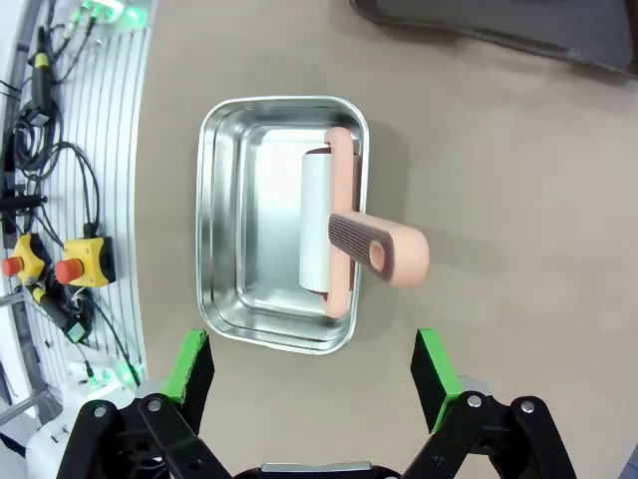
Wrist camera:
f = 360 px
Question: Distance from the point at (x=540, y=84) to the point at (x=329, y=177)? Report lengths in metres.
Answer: approximately 0.196 m

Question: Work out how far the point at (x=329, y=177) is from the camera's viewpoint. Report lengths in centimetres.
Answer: approximately 24.3 cm

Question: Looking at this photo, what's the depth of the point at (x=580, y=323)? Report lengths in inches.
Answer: approximately 10.2 in

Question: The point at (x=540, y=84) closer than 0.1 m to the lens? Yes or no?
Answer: no

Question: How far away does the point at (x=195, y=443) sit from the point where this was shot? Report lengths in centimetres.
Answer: approximately 7.4 cm

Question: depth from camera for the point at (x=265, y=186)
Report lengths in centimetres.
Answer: approximately 30.8 cm

